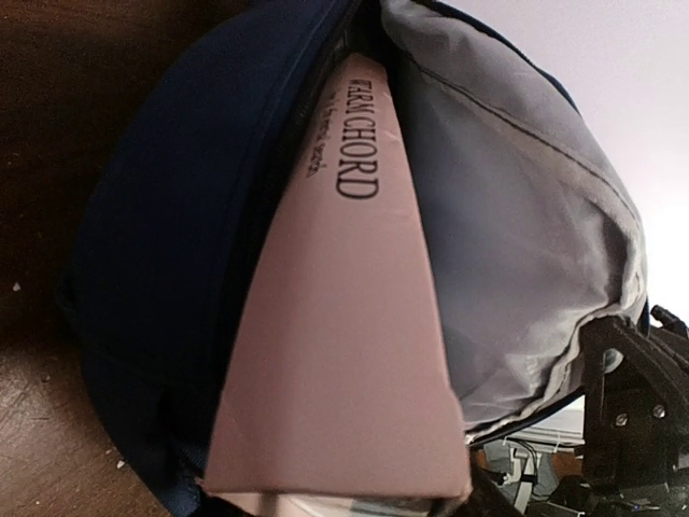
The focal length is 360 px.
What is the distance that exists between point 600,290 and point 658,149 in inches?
22.13

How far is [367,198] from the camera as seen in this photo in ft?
0.270

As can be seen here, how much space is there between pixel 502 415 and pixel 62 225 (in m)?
0.222

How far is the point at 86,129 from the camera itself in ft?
0.349

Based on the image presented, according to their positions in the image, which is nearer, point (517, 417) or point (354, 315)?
point (354, 315)

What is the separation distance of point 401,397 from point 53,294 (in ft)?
0.424

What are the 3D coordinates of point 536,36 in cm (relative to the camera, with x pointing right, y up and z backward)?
(30.2, 38.6, -46.0)

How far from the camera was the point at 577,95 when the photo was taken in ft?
1.530

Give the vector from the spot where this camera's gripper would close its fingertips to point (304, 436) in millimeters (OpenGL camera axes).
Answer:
(-8, 29, 44)

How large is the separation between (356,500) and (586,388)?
155 mm

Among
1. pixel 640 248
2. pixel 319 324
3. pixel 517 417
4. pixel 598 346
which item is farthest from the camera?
pixel 517 417

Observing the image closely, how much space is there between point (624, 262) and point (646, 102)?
1.877ft

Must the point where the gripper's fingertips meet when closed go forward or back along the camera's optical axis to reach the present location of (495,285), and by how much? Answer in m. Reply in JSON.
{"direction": "forward", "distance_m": 0.043}

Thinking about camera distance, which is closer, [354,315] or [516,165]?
[354,315]

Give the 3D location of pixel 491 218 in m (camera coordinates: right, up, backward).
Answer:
(0.050, 0.019, -0.124)

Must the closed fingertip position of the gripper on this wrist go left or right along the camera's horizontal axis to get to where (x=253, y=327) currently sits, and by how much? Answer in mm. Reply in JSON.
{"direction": "left", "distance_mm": 19}

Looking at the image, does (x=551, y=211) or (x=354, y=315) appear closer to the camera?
(x=354, y=315)

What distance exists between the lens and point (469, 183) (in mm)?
122

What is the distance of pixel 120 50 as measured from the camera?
0.110 metres

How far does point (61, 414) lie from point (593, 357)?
0.228 m

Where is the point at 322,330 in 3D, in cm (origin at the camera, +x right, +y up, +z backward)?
(-0.5, -1.0, -6.0)

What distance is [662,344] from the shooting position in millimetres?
126

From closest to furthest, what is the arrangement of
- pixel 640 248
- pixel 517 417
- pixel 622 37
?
pixel 640 248 < pixel 517 417 < pixel 622 37

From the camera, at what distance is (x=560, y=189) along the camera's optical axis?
4.05 inches

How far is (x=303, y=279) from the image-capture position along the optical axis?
0.067 m

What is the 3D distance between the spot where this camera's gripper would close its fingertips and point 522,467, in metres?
0.790

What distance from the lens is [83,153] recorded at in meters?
0.108
